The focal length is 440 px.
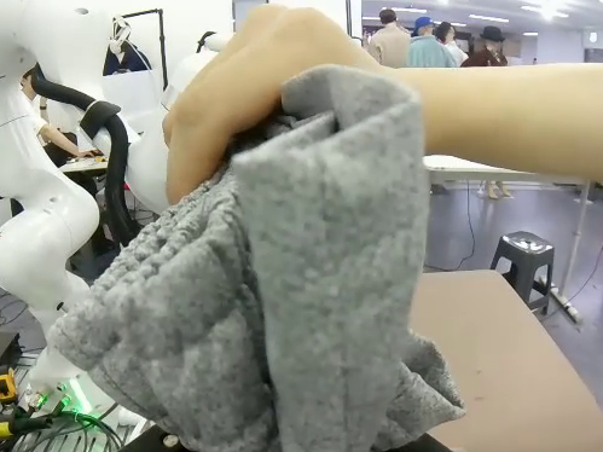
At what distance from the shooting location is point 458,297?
0.802 m

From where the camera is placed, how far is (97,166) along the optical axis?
2202mm

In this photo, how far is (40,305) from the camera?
60.4 centimetres

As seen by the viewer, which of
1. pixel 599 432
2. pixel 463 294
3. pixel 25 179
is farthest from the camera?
pixel 463 294

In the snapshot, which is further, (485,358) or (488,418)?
(485,358)

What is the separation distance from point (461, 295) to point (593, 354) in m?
1.641

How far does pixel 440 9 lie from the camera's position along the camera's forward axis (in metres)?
5.572

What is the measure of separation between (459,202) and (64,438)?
3.811m

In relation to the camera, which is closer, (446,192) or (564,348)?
(564,348)

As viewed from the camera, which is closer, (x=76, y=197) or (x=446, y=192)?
(x=76, y=197)

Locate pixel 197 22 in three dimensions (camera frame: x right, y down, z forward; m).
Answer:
(-0.941, -1.893, 3.686)

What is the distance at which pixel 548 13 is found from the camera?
5.489 metres

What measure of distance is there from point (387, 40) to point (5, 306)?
3.858 metres

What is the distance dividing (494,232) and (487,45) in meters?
1.744

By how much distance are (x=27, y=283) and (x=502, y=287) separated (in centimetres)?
86.6

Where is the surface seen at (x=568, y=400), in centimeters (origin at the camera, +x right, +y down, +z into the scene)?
(39.5, 24.8, 52.3)

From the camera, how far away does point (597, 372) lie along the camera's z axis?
1.702 metres

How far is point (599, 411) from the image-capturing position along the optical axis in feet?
1.612

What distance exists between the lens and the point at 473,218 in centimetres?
355.3

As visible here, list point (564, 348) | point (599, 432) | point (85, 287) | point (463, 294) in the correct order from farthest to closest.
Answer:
point (564, 348), point (463, 294), point (85, 287), point (599, 432)

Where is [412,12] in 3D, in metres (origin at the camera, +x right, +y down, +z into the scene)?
(1.614, -3.093, 5.707)

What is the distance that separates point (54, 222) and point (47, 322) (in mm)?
168

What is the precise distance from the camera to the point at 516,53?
223.46 inches
